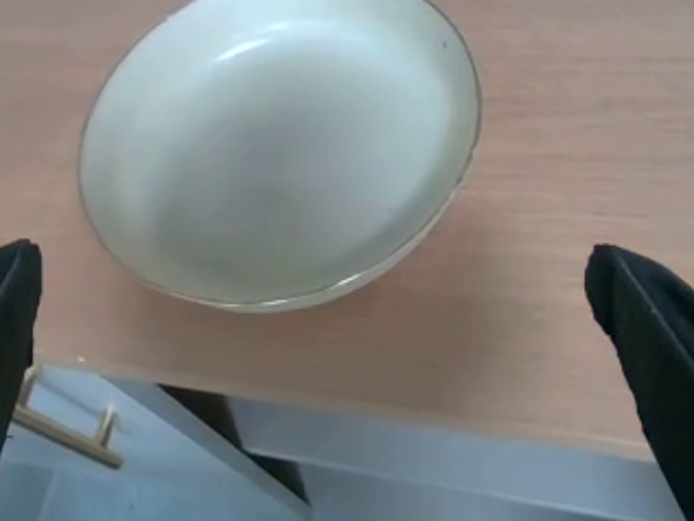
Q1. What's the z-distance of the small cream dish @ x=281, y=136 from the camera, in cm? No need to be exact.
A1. 26 cm.

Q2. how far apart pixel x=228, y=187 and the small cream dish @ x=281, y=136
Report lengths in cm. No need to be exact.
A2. 3 cm or so.

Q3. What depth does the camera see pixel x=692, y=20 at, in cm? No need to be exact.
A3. Estimated at 26 cm.

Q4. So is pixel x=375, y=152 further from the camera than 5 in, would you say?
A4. yes

